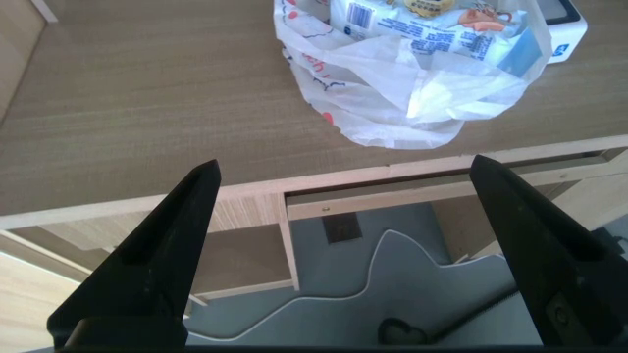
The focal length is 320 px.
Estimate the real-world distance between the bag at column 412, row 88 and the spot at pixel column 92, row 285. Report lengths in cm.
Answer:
30.6
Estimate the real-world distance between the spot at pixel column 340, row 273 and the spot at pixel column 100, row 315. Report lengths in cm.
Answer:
96.1
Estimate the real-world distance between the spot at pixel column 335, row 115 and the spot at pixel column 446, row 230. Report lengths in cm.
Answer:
79.8
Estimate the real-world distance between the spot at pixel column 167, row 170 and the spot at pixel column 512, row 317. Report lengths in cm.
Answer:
104.8
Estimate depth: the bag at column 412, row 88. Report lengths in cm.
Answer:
31.5
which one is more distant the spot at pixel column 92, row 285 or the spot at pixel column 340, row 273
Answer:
spot at pixel column 340, row 273
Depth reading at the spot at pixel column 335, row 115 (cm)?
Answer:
36.1
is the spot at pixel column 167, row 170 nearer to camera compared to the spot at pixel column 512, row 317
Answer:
yes
